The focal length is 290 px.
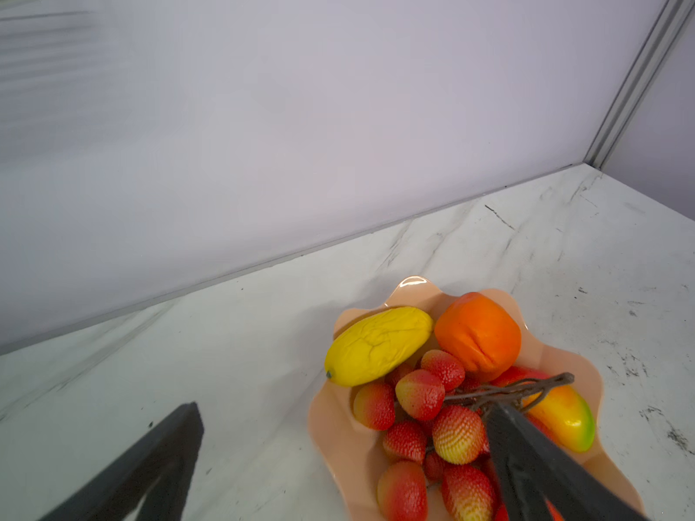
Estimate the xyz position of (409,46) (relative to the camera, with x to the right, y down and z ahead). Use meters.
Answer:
(0.078, -0.253, 0.367)

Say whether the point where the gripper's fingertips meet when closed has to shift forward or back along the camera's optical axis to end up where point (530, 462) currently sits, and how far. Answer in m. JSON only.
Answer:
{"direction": "back", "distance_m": 0.019}

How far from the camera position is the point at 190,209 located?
15.36 inches

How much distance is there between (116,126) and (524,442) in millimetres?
409

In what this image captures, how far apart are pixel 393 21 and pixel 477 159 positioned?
0.899 feet

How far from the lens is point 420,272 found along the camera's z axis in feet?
1.427

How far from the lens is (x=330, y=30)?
325 mm

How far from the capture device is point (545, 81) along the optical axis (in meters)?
0.480

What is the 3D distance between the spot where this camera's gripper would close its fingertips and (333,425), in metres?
0.181

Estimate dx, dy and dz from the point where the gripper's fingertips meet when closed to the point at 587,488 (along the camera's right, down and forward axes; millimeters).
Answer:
(52, -4, -32)

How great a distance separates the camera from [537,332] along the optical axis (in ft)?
1.182

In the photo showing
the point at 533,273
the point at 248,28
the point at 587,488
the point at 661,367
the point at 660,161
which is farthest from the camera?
the point at 660,161

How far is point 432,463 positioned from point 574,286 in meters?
0.317

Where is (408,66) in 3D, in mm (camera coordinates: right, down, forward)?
(80, -238, 381)

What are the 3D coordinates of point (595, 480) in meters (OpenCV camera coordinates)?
(0.055, 0.045, 0.065)

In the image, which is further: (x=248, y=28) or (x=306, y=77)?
(x=306, y=77)

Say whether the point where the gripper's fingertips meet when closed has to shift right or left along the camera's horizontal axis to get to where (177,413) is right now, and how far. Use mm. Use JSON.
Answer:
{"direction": "left", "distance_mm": 49}

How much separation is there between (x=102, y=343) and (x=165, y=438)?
0.408 metres

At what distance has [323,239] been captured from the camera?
0.507m

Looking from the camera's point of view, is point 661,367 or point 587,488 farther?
point 661,367

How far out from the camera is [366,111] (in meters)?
0.397

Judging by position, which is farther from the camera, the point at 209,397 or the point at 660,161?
the point at 660,161

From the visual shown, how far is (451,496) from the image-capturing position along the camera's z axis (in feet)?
0.683

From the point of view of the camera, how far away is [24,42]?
0.812 feet

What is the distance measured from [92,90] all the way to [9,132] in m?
0.086

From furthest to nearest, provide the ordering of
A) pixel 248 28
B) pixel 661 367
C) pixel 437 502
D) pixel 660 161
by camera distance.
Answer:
1. pixel 660 161
2. pixel 661 367
3. pixel 248 28
4. pixel 437 502

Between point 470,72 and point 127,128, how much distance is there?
44.4 centimetres
